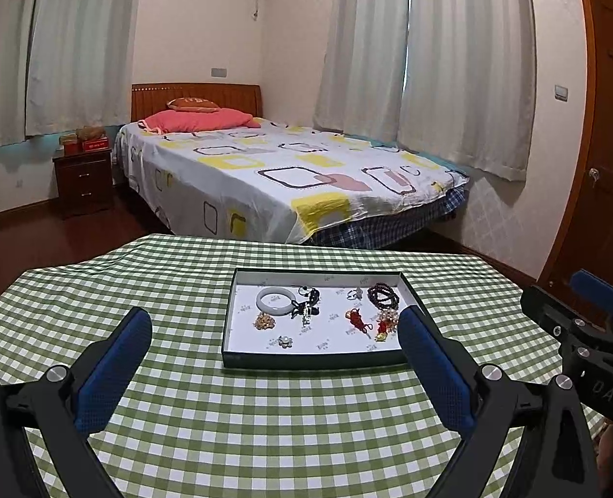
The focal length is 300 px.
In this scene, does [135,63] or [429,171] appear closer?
[429,171]

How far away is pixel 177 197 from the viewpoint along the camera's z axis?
1.237 meters

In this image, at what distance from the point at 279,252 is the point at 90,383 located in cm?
65.8

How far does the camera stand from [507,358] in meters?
0.424

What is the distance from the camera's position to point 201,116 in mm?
2045

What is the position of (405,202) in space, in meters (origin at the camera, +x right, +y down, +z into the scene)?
(0.410, -0.185, 1.179)

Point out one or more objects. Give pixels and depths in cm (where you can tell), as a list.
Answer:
- shallow dark-rimmed tray [315, 358]: 38.4 cm
- dark bead bracelet [383, 295]
- table [227, 423]: 30.3 cm
- bed [276, 175]: 98.2 cm
- nightstand [84, 182]: 168.5 cm
- pale jade bangle [274, 300]

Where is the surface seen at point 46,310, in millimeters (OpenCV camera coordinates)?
(-450, 121, 372)

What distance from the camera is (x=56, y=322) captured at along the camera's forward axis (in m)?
0.360

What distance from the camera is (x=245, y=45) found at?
2.520 meters

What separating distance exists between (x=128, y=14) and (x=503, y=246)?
323.0 centimetres

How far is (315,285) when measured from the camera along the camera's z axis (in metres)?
0.576

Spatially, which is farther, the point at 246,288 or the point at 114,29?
the point at 114,29

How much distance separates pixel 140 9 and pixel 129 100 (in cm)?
87.9

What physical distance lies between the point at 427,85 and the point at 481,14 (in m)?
0.659

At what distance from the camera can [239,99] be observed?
269.9cm

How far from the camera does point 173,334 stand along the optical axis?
414mm

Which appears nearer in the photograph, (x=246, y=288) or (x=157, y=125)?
(x=246, y=288)
